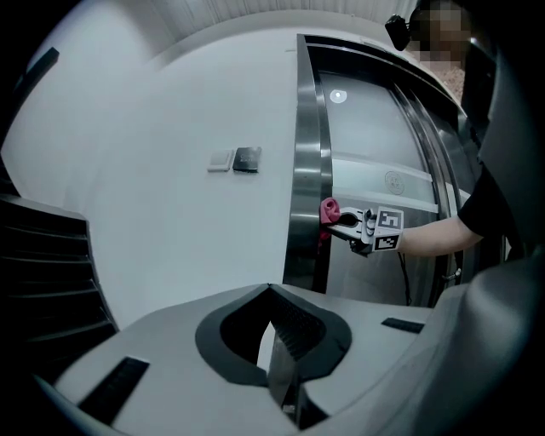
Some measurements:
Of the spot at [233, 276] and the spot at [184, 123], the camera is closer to the spot at [233, 276].
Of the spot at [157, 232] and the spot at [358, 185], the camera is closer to the spot at [157, 232].
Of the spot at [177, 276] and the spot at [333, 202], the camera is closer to the spot at [333, 202].
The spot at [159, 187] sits 449 mm from the camera.
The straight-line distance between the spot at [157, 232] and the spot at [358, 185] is 865 mm.
